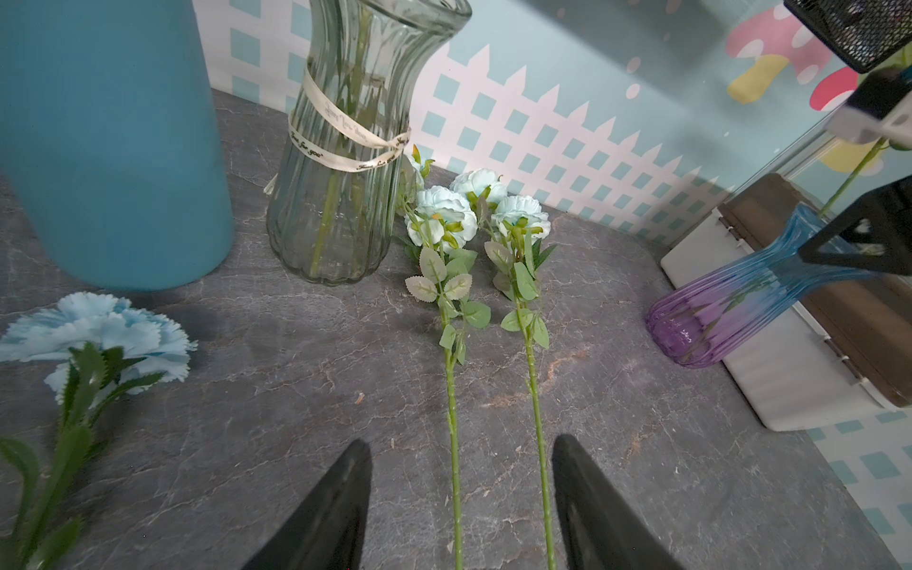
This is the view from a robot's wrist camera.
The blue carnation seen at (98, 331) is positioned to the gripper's left.
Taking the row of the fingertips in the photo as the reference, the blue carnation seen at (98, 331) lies above it.
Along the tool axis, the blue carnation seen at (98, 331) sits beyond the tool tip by 62 mm.
